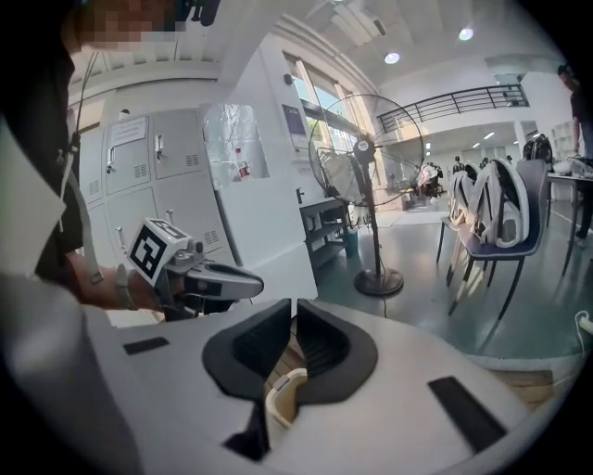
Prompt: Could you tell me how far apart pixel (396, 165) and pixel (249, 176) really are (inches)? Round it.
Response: ~197 in.

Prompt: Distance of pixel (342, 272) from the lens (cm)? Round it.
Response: ~139 cm.

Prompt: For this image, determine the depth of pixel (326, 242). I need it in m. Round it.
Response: ~1.91 m.

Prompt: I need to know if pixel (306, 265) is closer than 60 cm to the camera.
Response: No.

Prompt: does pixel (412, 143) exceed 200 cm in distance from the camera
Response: Yes.

